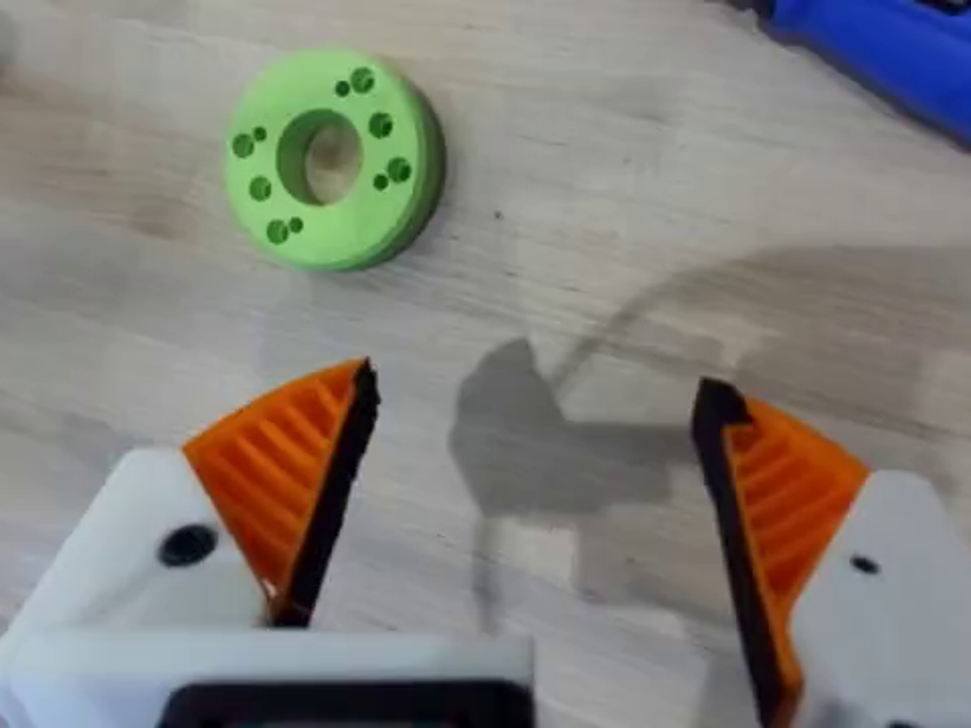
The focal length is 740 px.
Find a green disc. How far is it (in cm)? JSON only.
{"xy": [322, 89], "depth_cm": 29.0}
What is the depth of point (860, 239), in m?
0.264
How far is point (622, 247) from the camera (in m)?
0.285
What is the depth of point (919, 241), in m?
0.260
